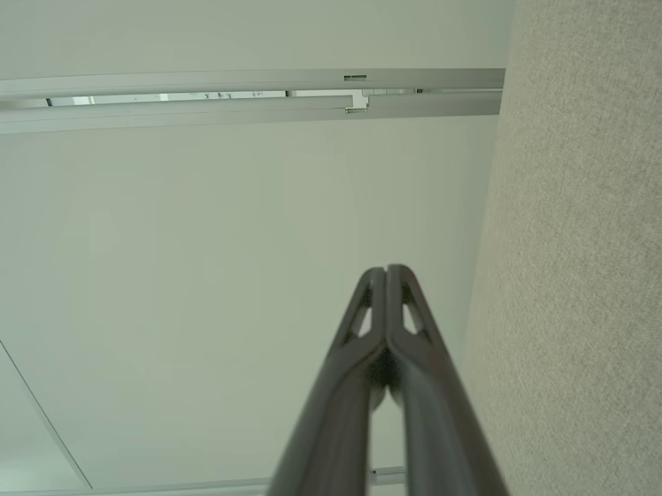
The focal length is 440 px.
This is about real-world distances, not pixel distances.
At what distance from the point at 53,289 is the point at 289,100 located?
0.54m

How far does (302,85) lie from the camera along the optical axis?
594 mm

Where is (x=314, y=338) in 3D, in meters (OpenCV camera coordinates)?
(-0.030, 0.172, 0.835)

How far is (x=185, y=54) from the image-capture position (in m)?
0.59

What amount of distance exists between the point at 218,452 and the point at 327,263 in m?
0.58

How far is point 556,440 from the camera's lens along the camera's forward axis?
27.2 cm

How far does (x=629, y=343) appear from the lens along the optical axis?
7.48 inches

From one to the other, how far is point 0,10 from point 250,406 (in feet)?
2.55

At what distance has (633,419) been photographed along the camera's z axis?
190mm

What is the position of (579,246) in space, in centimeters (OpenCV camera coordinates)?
(13.7, -0.1, 22.8)

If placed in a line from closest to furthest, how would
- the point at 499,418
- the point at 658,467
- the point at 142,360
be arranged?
1. the point at 658,467
2. the point at 499,418
3. the point at 142,360

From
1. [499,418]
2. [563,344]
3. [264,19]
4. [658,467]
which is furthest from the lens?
[264,19]

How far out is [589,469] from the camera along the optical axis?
22.7 cm

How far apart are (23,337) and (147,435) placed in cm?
32.9

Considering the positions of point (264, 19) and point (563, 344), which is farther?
point (264, 19)

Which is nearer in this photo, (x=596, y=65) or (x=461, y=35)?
(x=596, y=65)

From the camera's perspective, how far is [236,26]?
1.855ft

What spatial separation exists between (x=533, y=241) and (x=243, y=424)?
85.1 centimetres

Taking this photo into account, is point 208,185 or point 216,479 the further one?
point 216,479

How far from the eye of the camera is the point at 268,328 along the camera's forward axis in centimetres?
82.3

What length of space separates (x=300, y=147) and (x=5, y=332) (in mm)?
667

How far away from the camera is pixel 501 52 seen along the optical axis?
575mm

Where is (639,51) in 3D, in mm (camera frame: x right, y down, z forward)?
(134, -86, 174)
